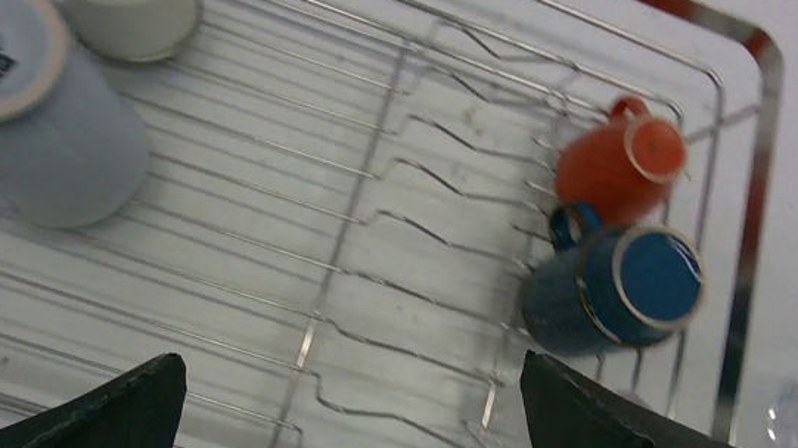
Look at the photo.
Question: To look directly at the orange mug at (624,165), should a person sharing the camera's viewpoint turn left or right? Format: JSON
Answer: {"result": "right"}

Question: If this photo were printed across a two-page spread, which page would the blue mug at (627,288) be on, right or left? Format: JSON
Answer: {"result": "right"}

